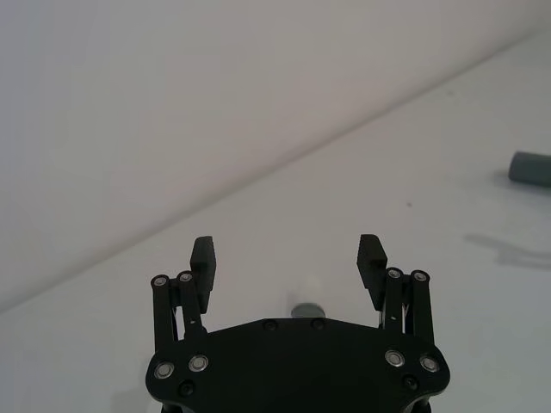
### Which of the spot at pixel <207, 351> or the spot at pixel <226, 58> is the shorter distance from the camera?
the spot at pixel <207, 351>

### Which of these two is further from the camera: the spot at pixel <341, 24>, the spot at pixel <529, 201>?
the spot at pixel <341, 24>

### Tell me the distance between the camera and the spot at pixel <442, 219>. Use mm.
337 mm

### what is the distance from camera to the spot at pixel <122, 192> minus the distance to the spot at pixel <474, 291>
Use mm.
132 mm

